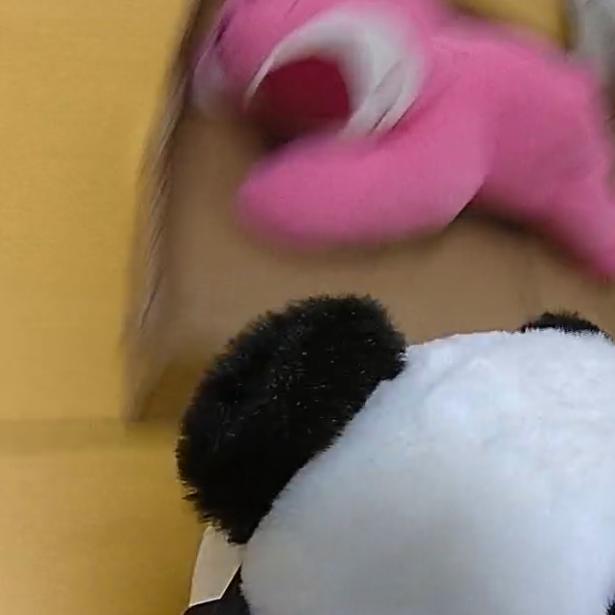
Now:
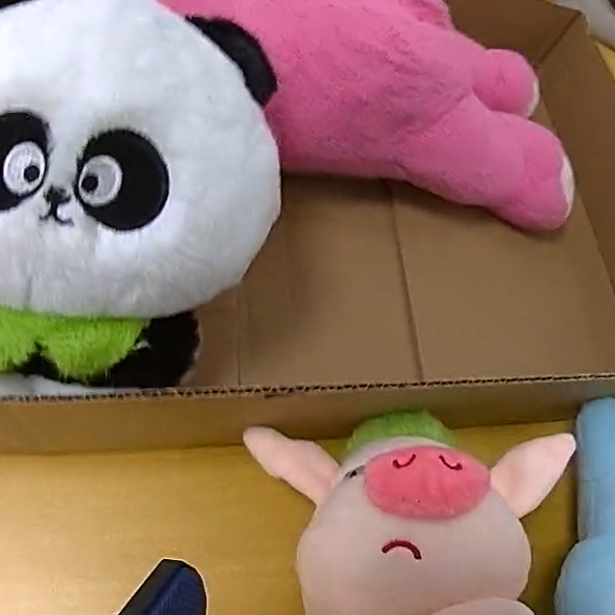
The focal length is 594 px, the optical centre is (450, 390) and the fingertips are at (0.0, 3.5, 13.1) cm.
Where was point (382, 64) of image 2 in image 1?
[562, 132]
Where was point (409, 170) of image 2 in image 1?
[552, 220]
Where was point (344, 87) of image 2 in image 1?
[533, 145]
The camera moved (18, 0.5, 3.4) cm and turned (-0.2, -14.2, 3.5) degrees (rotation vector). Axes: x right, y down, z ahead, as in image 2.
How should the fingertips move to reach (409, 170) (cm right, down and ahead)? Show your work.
Same point in image 1: (552, 220)
Lens distortion: small
With the camera's turn undone = (552, 220) rotated by (0.2, 14.2, -3.5) degrees = (702, 194)
Parallax in x = 702 - 409 = 293 px
Pixels from centre = 702 - 450 = 252 px
Depth = (focal length * move right - pixels from centre * move ahead) / parallax = (594 * 18 - 252 * 3.4) / 293 = (10692 - 856.8) / 293 = 9835.2 / 293 = 33.6 cm
Right of the camera: about -2.4 cm
Down from the camera: about -13.1 cm
Offset = (right, down, depth) - fingertips = (-2.4, -13.1, 33.6) - (0.0, 3.5, 13.1) = (-2.4, -16.6, 20.5) cm
If I closed now, would that point be between the fingertips? no
